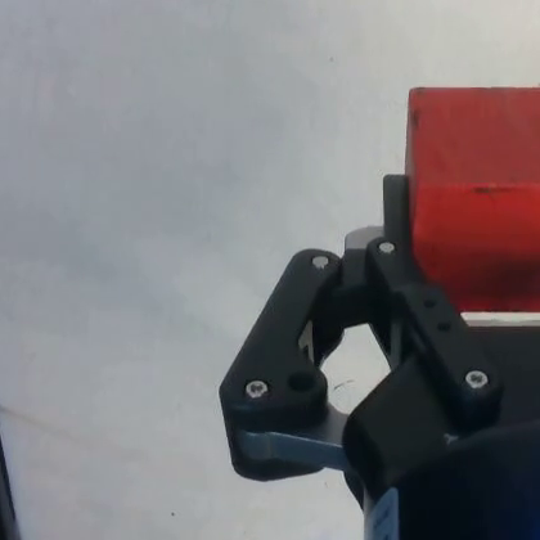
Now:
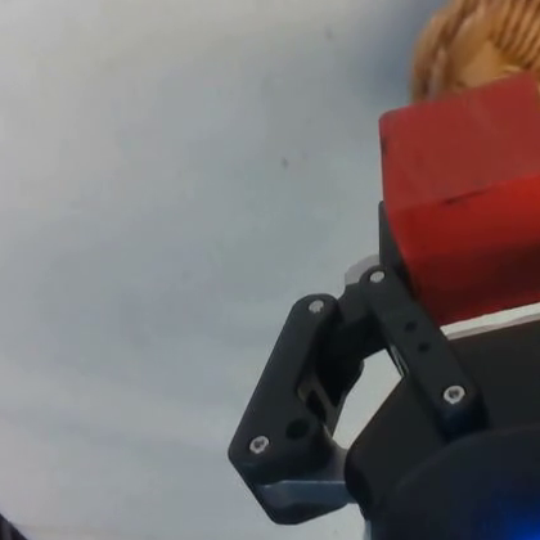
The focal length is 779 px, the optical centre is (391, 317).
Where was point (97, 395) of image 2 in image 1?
[197, 272]
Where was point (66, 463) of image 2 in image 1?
[107, 341]
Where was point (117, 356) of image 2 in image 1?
[248, 236]
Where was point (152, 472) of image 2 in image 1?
[191, 374]
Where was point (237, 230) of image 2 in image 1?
hidden
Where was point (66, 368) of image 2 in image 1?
[187, 233]
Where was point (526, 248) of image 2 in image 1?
moved
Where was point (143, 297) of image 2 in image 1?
[318, 181]
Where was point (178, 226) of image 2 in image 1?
[402, 119]
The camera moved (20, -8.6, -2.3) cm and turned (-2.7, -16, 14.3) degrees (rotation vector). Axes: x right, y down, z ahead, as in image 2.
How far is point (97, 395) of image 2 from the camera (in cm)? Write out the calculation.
In image 1: (197, 272)
Lens distortion: small
Without the rotation = (197, 272) rotated by (2.7, 16, -14.3) degrees = (407, 258)
Shift in x = 407 − 97 = 310 px
Pixels from centre = 407 − 391 = 16 px
Depth = (focal length × move right − pixels from centre × move ahead) / shift = (779 × 20 − 16 × (-2.3)) / 310 = (15580 − (-36.8)) / 310 = 15616.8 / 310 = 50.4 cm
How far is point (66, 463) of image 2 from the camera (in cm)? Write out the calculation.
In image 1: (107, 341)
Lens distortion: small
Without the rotation = (107, 341) rotated by (2.7, 16, -14.3) degrees = (344, 343)
Shift in x = 344 − 66 = 278 px
Pixels from centre = 344 − 391 = -47 px
Depth = (focal length × move right − pixels from centre × move ahead) / shift = (779 × 20 − (-47) × (-2.3)) / 278 = (15580 − 108.1) / 278 = 15471.9 / 278 = 55.7 cm
